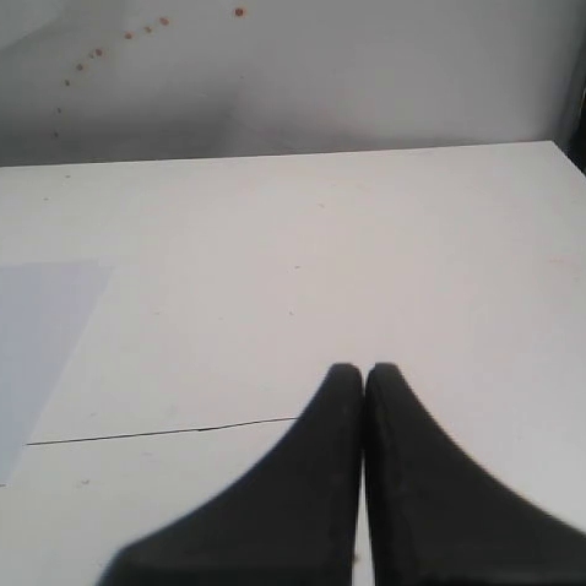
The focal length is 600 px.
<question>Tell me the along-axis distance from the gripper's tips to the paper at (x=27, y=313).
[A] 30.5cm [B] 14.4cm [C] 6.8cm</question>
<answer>[A] 30.5cm</answer>
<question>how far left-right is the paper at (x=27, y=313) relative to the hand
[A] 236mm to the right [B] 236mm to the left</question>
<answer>[B] 236mm to the left</answer>
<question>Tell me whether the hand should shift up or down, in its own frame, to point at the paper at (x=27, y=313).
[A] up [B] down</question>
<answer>[B] down</answer>
